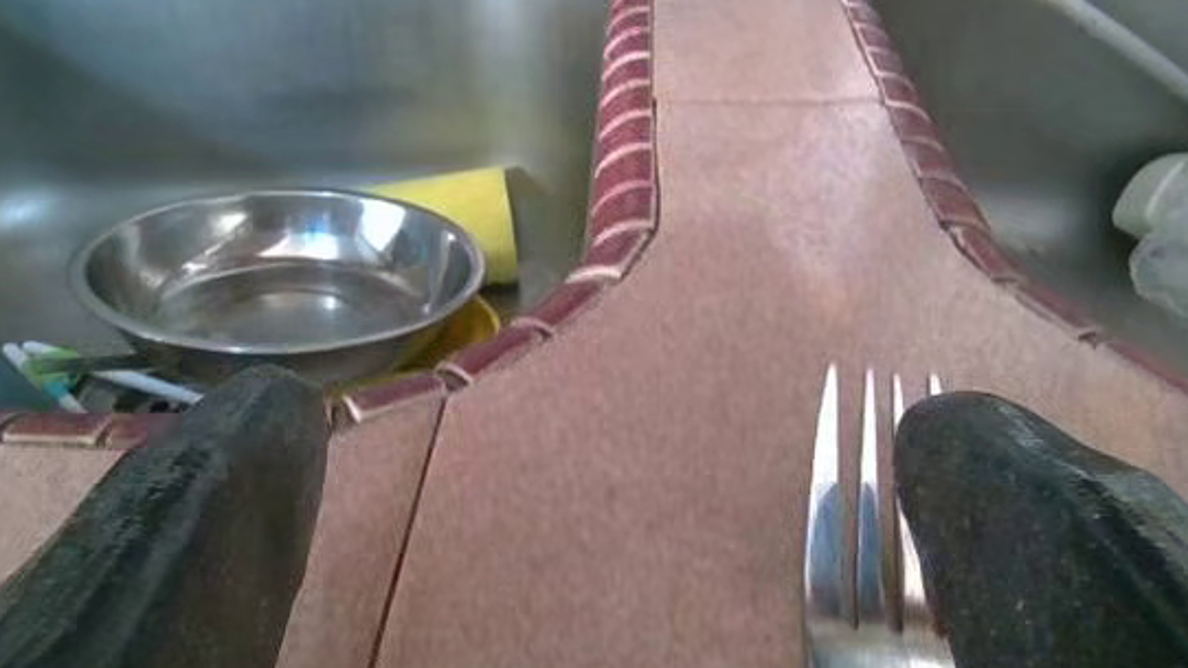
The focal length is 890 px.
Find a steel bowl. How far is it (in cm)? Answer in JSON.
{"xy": [326, 284], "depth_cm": 35.9}
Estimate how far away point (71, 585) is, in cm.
6.1
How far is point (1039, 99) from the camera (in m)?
0.410
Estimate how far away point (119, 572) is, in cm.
6.2
